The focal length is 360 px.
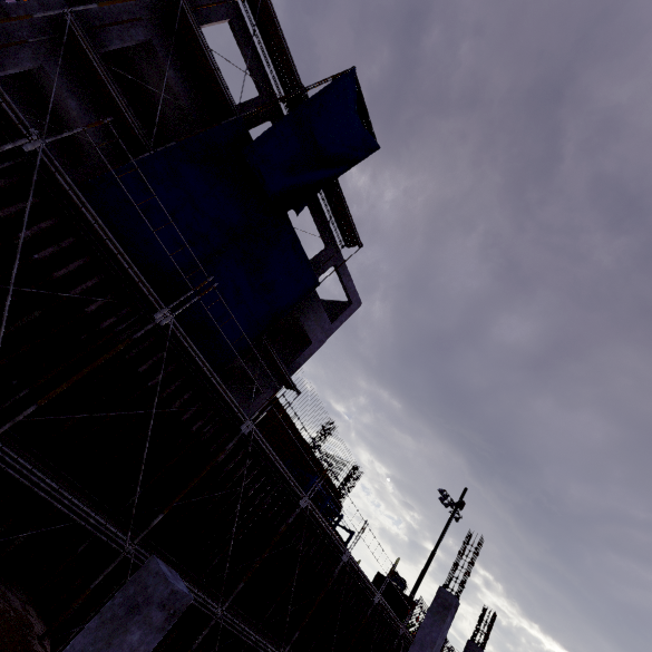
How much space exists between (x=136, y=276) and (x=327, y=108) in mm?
13382

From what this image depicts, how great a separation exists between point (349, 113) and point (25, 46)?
41.6 feet

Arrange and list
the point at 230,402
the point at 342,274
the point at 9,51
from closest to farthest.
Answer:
1. the point at 230,402
2. the point at 9,51
3. the point at 342,274

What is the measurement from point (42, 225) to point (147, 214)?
15.4 ft

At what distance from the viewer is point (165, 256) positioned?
12995 mm

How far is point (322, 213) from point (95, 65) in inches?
452

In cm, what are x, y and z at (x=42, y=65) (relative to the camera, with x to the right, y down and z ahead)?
(-901, -832, 1158)

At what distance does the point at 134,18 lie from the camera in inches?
511

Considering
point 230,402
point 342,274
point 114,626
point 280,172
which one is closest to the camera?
point 114,626

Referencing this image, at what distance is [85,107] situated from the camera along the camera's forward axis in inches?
489

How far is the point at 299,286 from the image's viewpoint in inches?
682

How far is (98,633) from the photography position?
449 cm

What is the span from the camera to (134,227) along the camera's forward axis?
12.2 m

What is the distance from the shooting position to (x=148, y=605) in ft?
15.0

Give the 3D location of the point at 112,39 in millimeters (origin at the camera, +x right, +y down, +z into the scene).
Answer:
(-7517, -10078, 12753)

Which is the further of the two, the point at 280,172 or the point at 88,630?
the point at 280,172

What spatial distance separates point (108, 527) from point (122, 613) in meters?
4.30

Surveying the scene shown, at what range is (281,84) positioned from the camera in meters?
17.1

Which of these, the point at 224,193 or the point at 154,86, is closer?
the point at 224,193

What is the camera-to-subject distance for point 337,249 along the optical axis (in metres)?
21.2

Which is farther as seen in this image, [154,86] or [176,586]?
[154,86]

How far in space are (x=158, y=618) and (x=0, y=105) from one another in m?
9.24

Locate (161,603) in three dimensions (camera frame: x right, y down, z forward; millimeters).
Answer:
(-2172, 3642, 4677)
